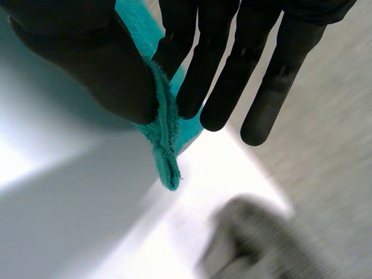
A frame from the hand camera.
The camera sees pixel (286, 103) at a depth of 21.3 inches.
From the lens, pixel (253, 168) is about 23.2 inches away.
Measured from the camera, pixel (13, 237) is 5.9 inches away.
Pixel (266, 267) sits 8.4 inches from the camera.
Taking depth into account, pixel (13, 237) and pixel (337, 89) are 23.1 inches apart.
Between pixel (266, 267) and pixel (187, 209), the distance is 4.5 inches.
